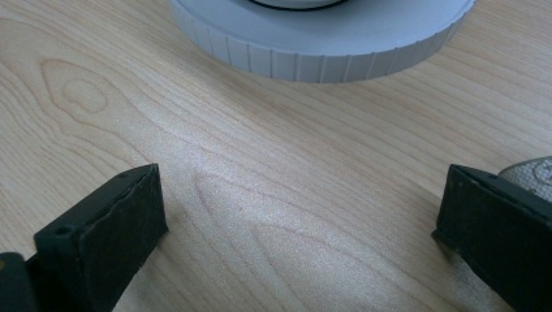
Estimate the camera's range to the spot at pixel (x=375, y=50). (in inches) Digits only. 4.4
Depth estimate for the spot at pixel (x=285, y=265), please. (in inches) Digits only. 3.5
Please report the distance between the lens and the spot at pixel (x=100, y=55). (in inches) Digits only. 5.1
